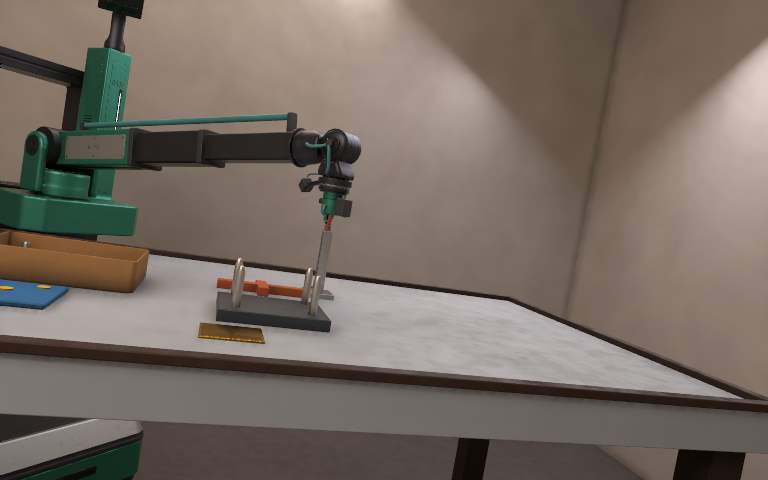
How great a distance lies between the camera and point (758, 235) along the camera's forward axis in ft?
7.059

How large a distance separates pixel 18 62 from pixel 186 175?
3.247 feet

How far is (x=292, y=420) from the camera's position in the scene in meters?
0.613

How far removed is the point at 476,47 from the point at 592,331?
206.0cm

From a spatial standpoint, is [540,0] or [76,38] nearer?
[76,38]

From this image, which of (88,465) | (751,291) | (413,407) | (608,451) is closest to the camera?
(413,407)

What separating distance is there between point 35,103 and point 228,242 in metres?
0.972

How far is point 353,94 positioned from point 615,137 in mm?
1401

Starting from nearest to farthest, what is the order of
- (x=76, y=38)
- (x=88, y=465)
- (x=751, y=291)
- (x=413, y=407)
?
(x=413, y=407) < (x=88, y=465) < (x=751, y=291) < (x=76, y=38)

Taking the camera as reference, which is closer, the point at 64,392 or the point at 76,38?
the point at 64,392

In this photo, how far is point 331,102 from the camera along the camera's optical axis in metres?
2.731

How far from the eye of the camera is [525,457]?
2521mm

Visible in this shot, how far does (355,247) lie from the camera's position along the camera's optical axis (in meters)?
2.833

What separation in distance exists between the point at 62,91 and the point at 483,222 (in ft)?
6.684

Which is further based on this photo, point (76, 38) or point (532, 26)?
point (532, 26)

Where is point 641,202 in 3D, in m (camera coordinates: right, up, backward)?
(1.242, 0.181, -2.769)

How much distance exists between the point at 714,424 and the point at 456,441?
75.33 inches

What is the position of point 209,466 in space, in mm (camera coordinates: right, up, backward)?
(-598, -777, -1969)

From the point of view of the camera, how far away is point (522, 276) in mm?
3104

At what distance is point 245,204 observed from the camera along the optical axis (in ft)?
8.753

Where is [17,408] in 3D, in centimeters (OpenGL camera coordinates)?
(-34.4, -15.8, -53.9)

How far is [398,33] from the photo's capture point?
278.7cm

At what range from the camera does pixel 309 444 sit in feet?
7.478
